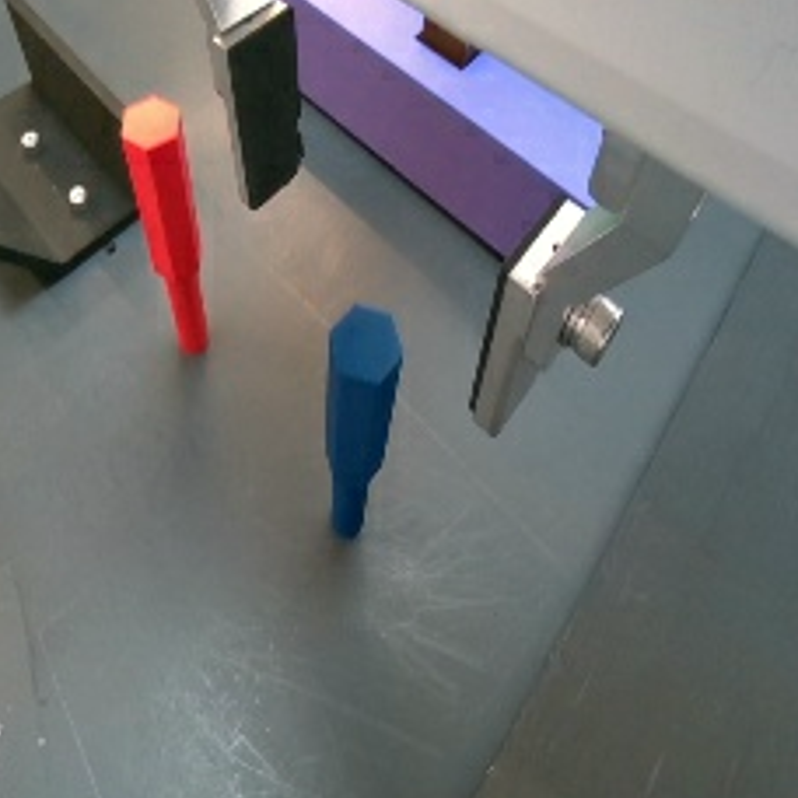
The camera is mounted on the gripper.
How wide is the red peg from the gripper's point of view in centimetres?
Answer:
Approximately 1.9 cm
